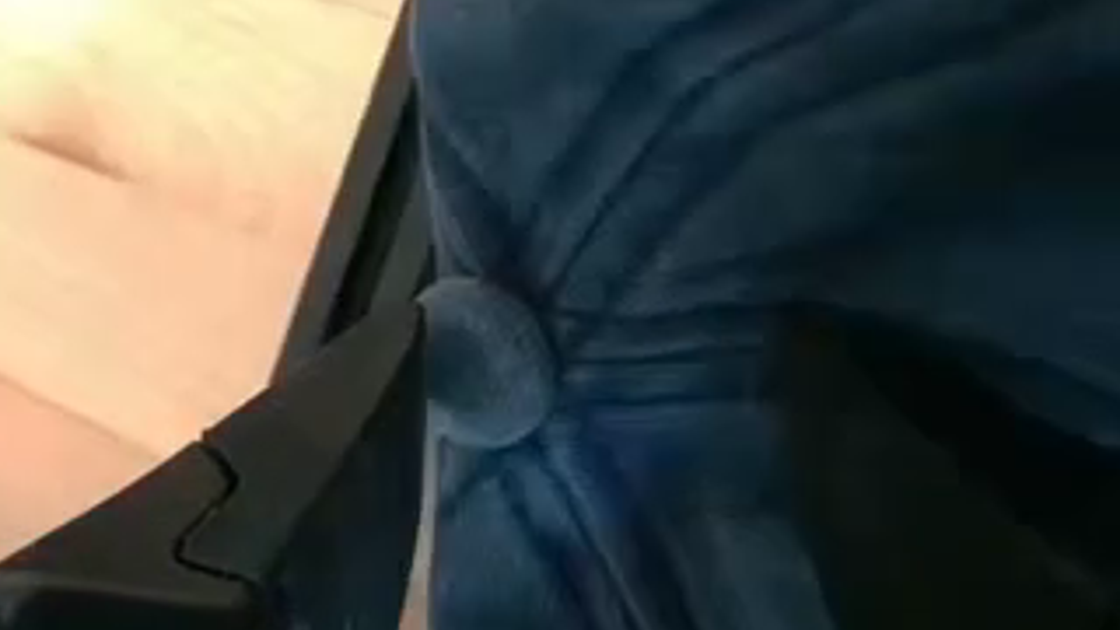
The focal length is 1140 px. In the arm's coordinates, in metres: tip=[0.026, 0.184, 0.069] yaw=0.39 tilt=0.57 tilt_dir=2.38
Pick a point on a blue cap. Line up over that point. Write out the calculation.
Blue cap: pixel (736, 43)
Spot straight below the gripper: (572, 357)
Offset right in the picture ≈ 0.017 m
Offset up in the picture ≈ 0.029 m
Picture right, in the arm's axes = (cos(yaw), sin(yaw)) = (cos(0.39), sin(0.39)) = (0.925, 0.380)
Picture up, in the arm's axes = (-sin(yaw), cos(yaw)) = (-0.380, 0.925)
Move = offset right × picture right + offset up × picture up = 0.017 × (0.925, 0.380) + 0.029 × (-0.380, 0.925) = (0.005, 0.033) m
Target = tip + move = (0.026, 0.184) + (0.005, 0.033) = (0.031, 0.217) m
Distance to move = √(0.005² + 0.033²) = 0.033 m
Already lined up (within 0.02 m)? 0.033 ≥ 0.02, so no
